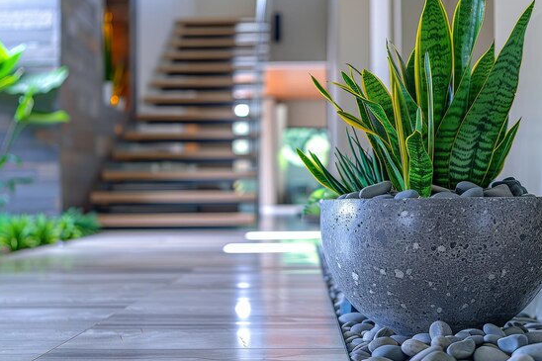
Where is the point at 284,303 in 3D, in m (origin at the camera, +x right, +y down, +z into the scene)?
(0.03, 0.30, 1.66)

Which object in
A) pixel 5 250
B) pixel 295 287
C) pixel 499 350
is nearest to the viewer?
pixel 499 350

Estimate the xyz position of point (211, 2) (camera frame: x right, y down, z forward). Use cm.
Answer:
(-73, -218, 828)

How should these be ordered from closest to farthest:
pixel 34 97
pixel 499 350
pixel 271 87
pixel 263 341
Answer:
pixel 499 350, pixel 263 341, pixel 34 97, pixel 271 87

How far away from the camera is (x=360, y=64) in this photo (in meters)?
3.44

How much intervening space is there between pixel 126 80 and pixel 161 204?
165 cm

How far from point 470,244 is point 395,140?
0.25 m

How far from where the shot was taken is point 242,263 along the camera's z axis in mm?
2626

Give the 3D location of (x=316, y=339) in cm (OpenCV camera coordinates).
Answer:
(8, 28, 122)

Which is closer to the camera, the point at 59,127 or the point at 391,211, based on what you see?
the point at 391,211

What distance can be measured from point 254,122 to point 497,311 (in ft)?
14.5

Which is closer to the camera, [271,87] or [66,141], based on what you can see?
[66,141]

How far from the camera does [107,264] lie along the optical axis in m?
2.65

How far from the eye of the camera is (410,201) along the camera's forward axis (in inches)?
44.4

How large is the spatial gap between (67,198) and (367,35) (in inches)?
88.8

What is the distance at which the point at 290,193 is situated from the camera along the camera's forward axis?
41.6ft

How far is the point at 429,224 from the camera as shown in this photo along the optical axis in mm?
1112

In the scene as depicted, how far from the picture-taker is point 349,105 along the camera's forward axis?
316cm

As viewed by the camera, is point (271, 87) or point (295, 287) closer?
point (295, 287)

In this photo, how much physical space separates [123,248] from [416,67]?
244cm

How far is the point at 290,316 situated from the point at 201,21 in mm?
6793

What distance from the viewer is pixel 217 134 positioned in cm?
588

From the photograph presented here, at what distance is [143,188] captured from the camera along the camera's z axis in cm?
539
